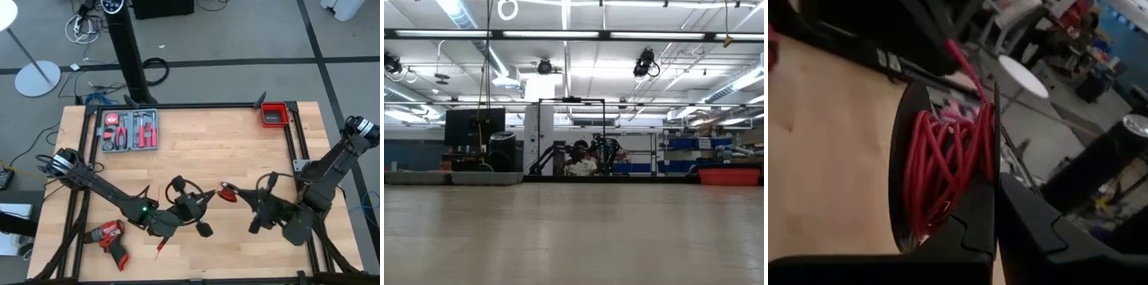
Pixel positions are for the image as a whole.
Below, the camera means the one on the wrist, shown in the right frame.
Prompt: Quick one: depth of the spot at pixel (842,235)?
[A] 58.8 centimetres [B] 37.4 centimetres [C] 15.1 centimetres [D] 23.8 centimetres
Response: B

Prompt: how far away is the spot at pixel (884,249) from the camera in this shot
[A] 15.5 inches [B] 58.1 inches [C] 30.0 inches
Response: A

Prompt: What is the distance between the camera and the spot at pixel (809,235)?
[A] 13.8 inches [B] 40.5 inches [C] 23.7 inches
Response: A

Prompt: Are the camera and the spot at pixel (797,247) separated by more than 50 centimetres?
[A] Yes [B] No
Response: B

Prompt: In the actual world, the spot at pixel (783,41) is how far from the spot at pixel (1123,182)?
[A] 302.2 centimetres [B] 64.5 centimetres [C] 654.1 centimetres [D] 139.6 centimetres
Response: A

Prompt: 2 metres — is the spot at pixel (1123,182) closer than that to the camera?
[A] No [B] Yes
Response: A

